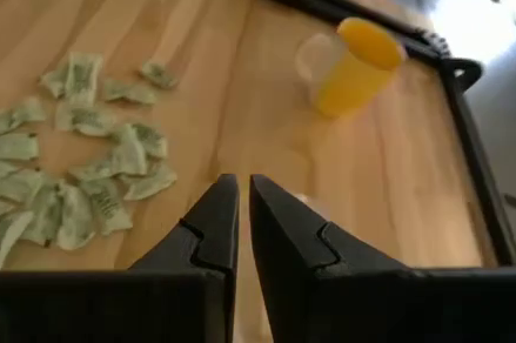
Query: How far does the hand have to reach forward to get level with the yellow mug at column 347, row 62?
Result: 0.321 m
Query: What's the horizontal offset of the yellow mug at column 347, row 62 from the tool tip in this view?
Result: 0.132 m to the right
